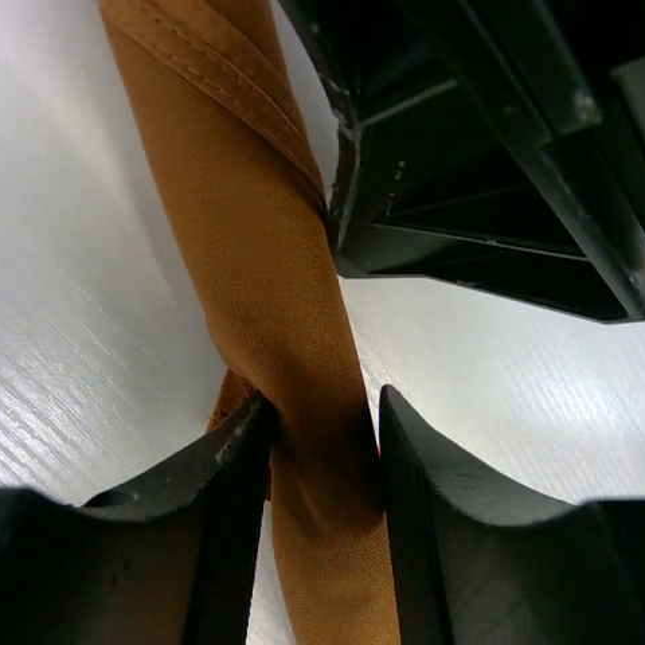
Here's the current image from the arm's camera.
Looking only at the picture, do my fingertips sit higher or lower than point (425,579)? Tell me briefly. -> In the picture, the fingertips appear higher than point (425,579).
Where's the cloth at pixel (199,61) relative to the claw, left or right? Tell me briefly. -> To line up with the cloth at pixel (199,61), the gripper must shift left.
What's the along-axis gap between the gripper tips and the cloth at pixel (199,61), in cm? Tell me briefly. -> The gripper's remaining advance to be level with the cloth at pixel (199,61) is 3.5 centimetres.
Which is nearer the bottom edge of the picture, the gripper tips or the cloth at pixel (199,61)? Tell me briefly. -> The gripper tips are nearer the bottom of the picture than the cloth at pixel (199,61).
